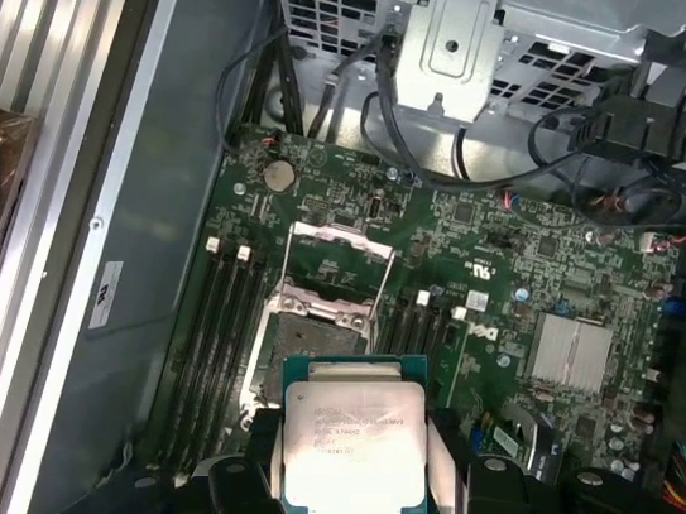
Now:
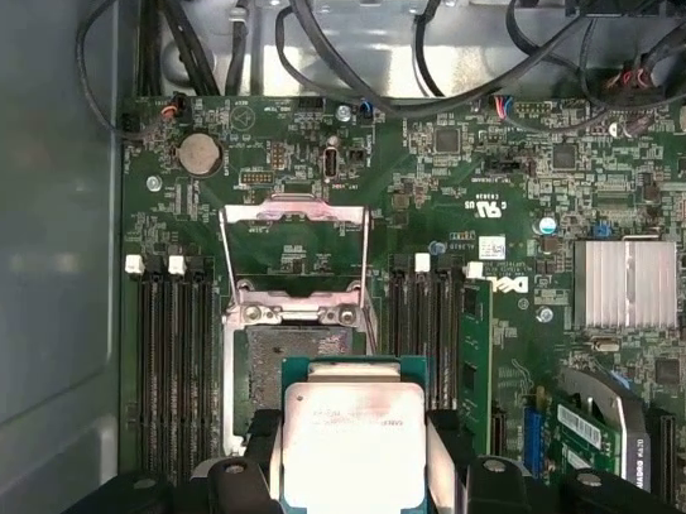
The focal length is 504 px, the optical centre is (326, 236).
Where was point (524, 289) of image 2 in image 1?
[493, 338]
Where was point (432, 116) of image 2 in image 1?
[457, 193]
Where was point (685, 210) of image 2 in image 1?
[627, 309]
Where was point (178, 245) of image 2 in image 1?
[245, 238]
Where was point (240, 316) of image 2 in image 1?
[278, 303]
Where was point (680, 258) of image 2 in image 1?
[615, 344]
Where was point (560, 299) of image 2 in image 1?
[518, 352]
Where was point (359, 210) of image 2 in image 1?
[389, 249]
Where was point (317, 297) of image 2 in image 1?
[339, 303]
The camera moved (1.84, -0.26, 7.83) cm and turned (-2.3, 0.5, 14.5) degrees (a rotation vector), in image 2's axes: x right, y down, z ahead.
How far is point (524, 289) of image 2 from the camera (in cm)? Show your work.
Same point in image 1: (493, 338)
Lens distortion: small
With the camera's turn undone = (493, 338) rotated by (2.3, -0.5, -14.5) degrees = (505, 273)
Disparity in x = 505 - 524 = -19 px
Pixels from centre = 505 - 326 = 179 px
Depth = (focal length × move right - pixels from centre × move ahead) / disparity = (504 × 1.84 - 179 × 7.83) / (-19) = (927.36 - 1401.57) / (-19) = -474.21 / (-19) = 25.0 cm
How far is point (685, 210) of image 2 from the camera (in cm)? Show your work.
Same point in image 1: (627, 309)
Lens distortion: small
With the camera's turn undone = (627, 309) rotated by (2.3, -0.5, -14.5) degrees = (627, 212)
Disparity in x = 627 - 685 = -58 px
Pixels from centre = 627 - 326 = 301 px
Depth = (focal length × move right - pixels from centre × move ahead) / disparity = (504 × 1.84 - 301 × 7.83) / (-58) = (927.36 - 2356.83) / (-58) = -1429.47 / (-58) = 24.6 cm
